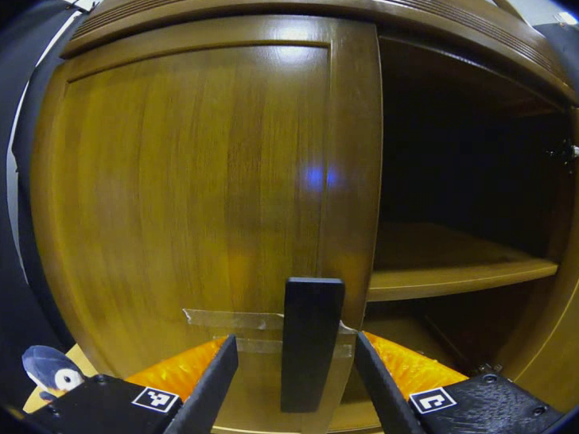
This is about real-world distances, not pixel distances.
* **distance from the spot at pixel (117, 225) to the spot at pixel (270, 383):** 18 centimetres.
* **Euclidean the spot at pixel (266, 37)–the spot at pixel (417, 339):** 57 centimetres.
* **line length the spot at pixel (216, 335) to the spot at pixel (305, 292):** 9 centimetres.
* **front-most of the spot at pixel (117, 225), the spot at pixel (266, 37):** The spot at pixel (266, 37).
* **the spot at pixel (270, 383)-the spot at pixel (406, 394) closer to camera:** The spot at pixel (406, 394).
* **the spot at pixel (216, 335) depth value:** 16 centimetres.
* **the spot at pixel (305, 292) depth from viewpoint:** 13 centimetres.
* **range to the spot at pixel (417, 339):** 41 centimetres.
